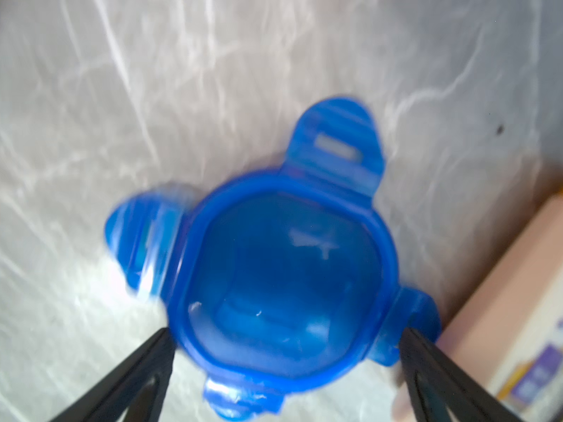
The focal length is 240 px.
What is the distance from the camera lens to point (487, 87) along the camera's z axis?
0.080 m

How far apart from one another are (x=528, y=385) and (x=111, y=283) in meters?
0.150

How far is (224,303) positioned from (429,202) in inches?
3.42

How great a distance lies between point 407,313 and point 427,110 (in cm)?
7.3

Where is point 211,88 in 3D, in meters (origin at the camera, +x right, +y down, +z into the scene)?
(-0.023, -0.037, 0.077)

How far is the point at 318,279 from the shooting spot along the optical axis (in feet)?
0.299

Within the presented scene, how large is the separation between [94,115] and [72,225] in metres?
0.037

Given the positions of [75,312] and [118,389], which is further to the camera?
[75,312]

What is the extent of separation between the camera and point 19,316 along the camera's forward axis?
0.307 feet

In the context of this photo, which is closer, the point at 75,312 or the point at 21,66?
the point at 21,66

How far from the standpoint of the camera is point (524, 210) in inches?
3.64

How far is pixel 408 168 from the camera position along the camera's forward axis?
86mm

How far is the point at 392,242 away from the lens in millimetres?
89

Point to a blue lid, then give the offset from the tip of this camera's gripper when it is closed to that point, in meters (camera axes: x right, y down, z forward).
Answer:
(285,278), offset (-0.001, -0.025, -0.006)

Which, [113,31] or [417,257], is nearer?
[113,31]

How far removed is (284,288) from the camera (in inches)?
3.60

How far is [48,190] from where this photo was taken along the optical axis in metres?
0.082

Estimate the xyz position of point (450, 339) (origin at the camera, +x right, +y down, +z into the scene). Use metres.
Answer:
(0.063, 0.045, 0.088)
